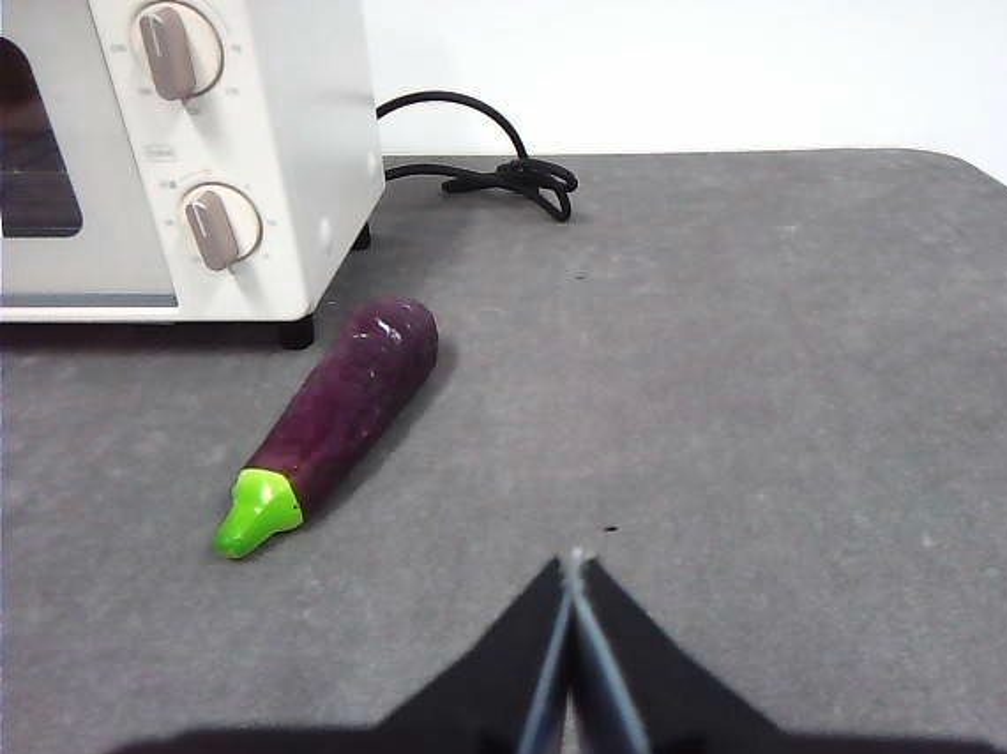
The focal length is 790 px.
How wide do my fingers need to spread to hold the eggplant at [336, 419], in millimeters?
Roughly 37 millimeters
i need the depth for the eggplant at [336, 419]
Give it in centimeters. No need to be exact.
Roughly 33 centimeters
